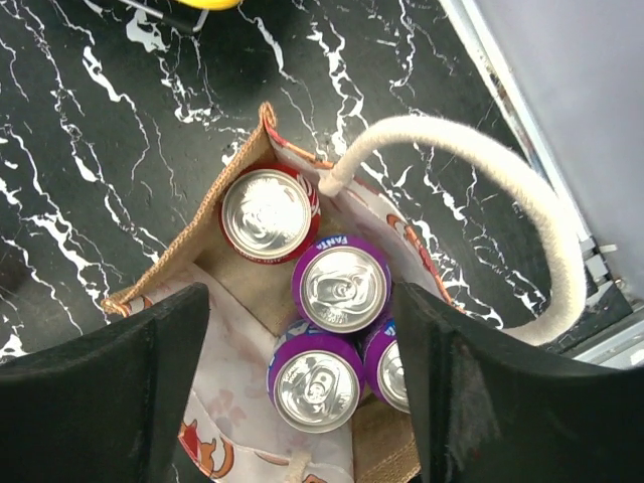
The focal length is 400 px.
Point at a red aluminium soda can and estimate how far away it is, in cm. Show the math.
Position in the image: (269, 215)
Endpoints: (235, 250), (306, 179)
Size in the image = √((306 − 235)² + (250 − 179)²) = 100 px
True size ≈ 6.1 cm
Distance from the camera = focal length × true size / size in the image = 400 × 6.1 / 100 = 24.4 cm
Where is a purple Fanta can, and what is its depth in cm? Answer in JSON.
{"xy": [378, 346], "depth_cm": 25.1}
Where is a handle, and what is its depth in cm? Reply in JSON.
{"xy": [464, 141], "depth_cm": 12.1}
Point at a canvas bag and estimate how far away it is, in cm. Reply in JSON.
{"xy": [233, 433], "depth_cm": 25.5}
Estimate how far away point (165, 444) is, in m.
0.105
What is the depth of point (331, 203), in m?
0.307
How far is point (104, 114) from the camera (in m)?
0.341
